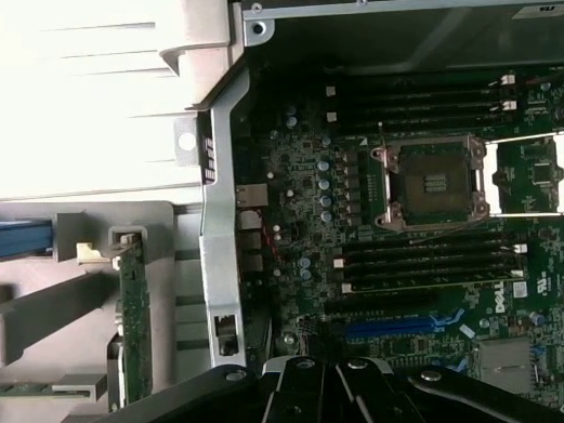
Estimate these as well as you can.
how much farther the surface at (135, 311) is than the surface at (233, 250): 11.4 cm
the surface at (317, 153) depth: 34.8 cm
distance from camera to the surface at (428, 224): 34.7 cm
